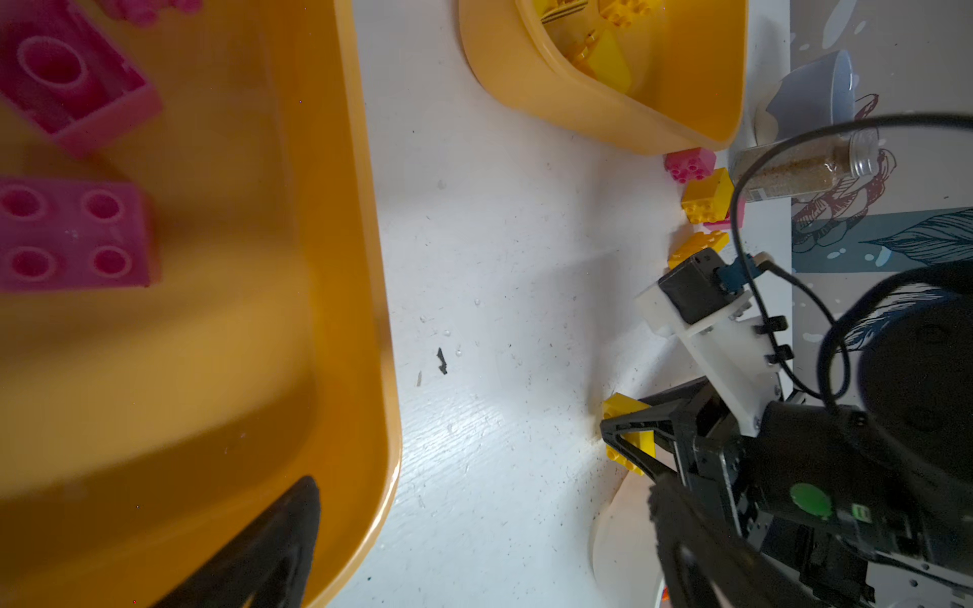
**In the tool frame, where vertically is the yellow block near x=707, y=195 compared with the gripper's line of pointing? (in centimetres)**
up: 2.0cm

**Could you work out how far sideways the hand has to go to line up with the yellow block near x=707, y=195? (in centimetres)**
right: 22.5cm

**What's the image-vertical offset of the pink brick near x=690, y=165 from the gripper's line in the wrist camera? (in centimetres)**
up: 4.6cm

**Which way must you shift to be aligned with the pink brick near x=690, y=165: left or right?**
right

**Is the gripper going to be short of the yellow block near x=707, y=195 even after moving 60cm in the direction it points? Return a boolean.**
false

**how much further does the gripper need to advance to be level with the pink brick near x=690, y=165
(in centimetres)**
about 28.0cm

